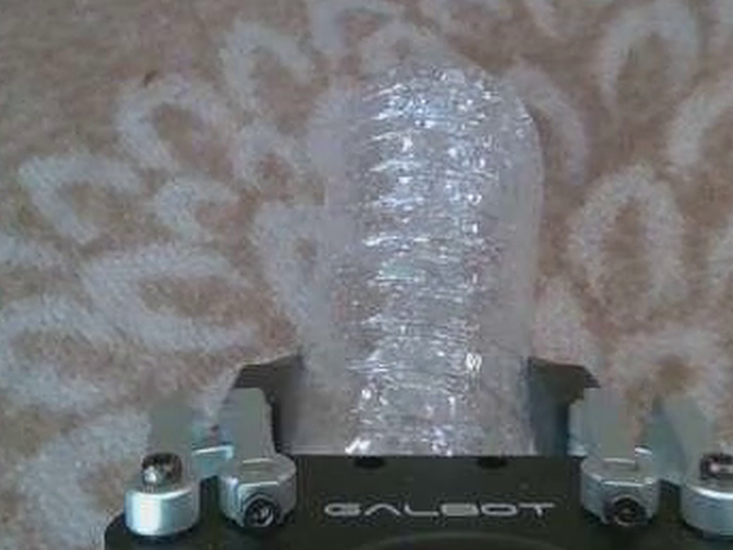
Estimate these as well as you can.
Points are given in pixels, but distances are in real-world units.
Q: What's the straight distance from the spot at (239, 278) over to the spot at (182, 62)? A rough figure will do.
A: Somewhere around 108 mm.
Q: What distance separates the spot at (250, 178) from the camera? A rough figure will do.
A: 299 mm from the camera.
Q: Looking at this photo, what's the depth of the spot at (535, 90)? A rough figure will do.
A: Estimated at 306 mm.
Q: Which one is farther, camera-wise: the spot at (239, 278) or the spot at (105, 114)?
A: The spot at (105, 114) is farther.
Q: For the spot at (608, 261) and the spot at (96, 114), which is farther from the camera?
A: The more distant is the spot at (96, 114).
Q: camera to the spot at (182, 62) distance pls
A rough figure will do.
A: Approximately 333 mm.
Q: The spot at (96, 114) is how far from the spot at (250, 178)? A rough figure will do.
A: Close to 75 mm.
